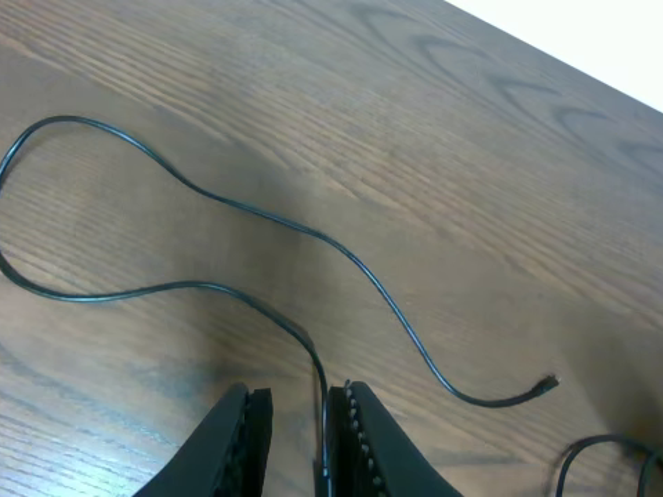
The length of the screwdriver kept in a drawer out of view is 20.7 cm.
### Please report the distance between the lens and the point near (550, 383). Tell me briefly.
It's roughly 444 millimeters from the lens.

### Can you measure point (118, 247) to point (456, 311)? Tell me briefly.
approx 310 millimeters

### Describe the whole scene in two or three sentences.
A thin dark cable lies in a loose curve on a brown wood-grain surface, with one end free on the right. Two black gripper fingers reach in from the bottom edge, close to the cable. Another piece of dark cable shows in the lower right corner, and a bright white area fills the top right corner.

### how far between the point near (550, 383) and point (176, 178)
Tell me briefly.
The distance is about 401 millimeters.

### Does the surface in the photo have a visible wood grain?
Yes, it shows wood grain.

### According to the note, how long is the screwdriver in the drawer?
The screwdriver in the drawer is 20.7 cm long.

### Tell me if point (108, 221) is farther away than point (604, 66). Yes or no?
no

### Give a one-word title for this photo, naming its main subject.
Cable

